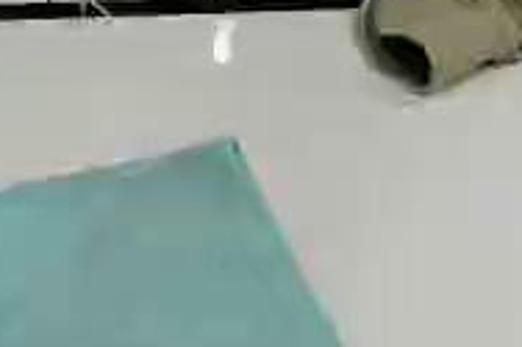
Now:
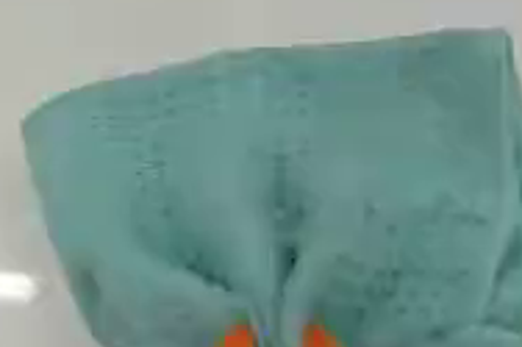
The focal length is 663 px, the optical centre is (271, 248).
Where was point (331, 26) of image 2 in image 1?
[143, 160]
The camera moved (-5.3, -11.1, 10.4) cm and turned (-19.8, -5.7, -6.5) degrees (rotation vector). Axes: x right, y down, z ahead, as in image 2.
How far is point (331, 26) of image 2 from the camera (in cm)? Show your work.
Same point in image 1: (143, 160)
Lens distortion: small
With the camera's turn undone = (143, 160) rotated by (19.8, 5.7, 6.5) degrees = (226, -104)
Disparity in y = -104 - 26 = -130 px
Pixels from centre = -104 - 248 = -352 px
Depth = (focal length * move down - pixels from centre * move ahead) / disparity = (663 * (-11.1) - (-352) * 10.4) / (-130) = (-7359.3 - (-3660.8)) / (-130) = -3698.5 / (-130) = 28.4 cm
